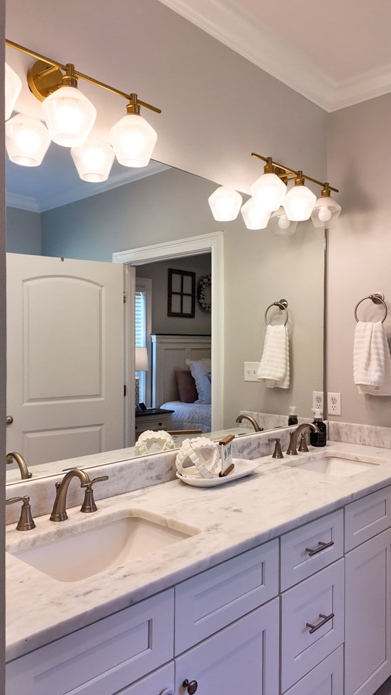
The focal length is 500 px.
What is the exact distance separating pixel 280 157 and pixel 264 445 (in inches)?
51.9

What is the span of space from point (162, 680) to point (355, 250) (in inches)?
80.8

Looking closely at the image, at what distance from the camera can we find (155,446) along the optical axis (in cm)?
182

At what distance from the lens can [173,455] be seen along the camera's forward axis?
1.81m

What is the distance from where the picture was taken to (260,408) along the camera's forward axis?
2332 millimetres

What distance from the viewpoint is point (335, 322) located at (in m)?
2.56

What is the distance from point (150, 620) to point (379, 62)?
2.41 meters

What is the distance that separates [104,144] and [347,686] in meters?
1.97

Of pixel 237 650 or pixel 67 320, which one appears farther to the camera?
pixel 67 320

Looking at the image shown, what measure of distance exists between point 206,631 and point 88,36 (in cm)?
168

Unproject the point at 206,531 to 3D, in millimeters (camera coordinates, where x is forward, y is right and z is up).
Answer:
(1302, 29, -474)

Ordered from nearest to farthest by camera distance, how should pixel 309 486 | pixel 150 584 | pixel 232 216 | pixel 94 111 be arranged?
pixel 150 584, pixel 94 111, pixel 309 486, pixel 232 216

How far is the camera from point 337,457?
7.52ft

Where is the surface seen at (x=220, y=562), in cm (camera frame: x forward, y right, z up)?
(118, 6, -50)

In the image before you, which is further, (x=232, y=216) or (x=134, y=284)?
(x=232, y=216)

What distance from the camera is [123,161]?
1.63 m

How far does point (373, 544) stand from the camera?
184 centimetres

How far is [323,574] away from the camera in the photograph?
1.56 metres

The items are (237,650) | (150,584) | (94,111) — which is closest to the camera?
(150,584)

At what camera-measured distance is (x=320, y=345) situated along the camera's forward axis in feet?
8.41

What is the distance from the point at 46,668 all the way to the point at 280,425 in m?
1.69

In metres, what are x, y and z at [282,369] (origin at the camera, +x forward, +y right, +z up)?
(2.42, 0.42, -0.11)

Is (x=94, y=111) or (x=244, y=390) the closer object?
(x=94, y=111)
